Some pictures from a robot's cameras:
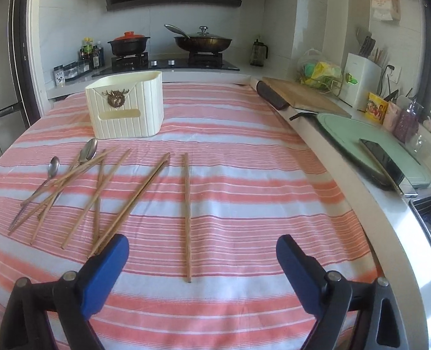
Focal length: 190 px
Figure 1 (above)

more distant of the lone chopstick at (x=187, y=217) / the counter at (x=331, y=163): counter
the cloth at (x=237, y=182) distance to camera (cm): 30.7
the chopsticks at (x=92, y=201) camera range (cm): 23.9
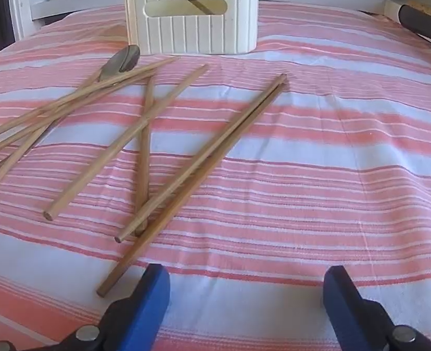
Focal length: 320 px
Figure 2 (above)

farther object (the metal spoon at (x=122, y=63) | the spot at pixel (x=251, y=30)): spot at pixel (x=251, y=30)
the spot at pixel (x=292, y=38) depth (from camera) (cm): 40.3
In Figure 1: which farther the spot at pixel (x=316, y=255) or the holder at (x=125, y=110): holder at (x=125, y=110)
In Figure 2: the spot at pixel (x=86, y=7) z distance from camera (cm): 76.9
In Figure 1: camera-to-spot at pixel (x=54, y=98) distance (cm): 68.6
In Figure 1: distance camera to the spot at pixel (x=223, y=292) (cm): 17.2
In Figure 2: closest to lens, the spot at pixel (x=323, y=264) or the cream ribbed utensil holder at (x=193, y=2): spot at pixel (x=323, y=264)
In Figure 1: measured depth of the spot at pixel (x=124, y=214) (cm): 23.6
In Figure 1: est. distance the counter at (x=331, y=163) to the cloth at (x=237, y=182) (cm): 19.1
